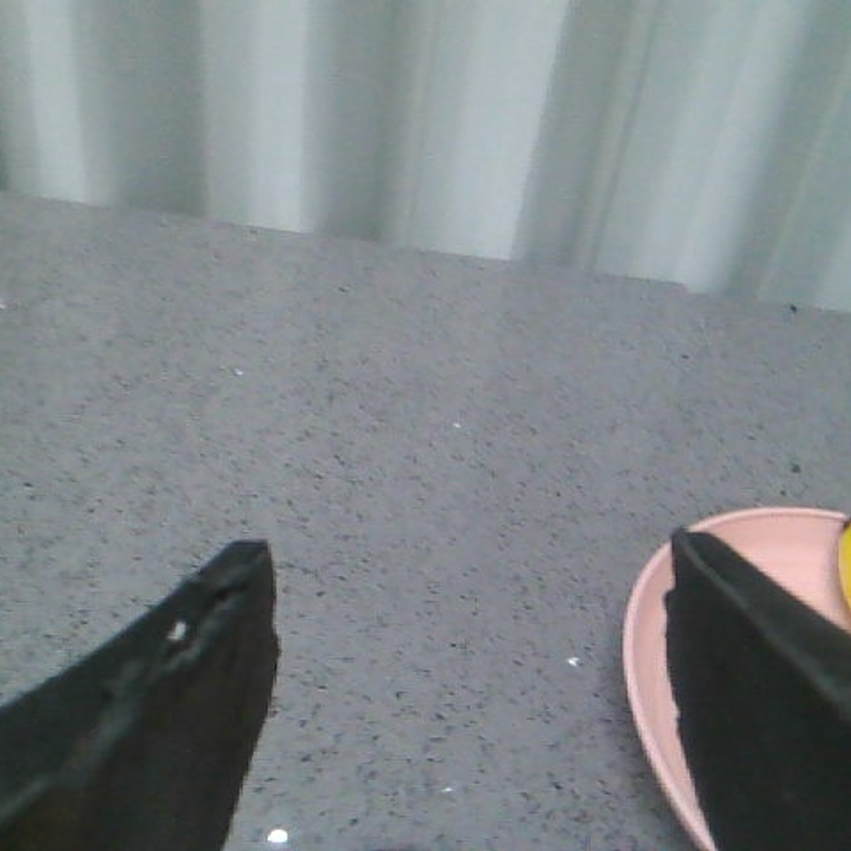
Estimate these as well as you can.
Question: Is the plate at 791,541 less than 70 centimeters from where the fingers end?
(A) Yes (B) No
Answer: A

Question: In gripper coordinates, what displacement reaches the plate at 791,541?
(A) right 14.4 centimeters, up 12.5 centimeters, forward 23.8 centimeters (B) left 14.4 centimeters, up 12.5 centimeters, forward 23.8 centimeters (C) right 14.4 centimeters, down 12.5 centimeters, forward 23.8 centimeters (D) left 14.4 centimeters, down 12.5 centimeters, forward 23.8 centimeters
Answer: C

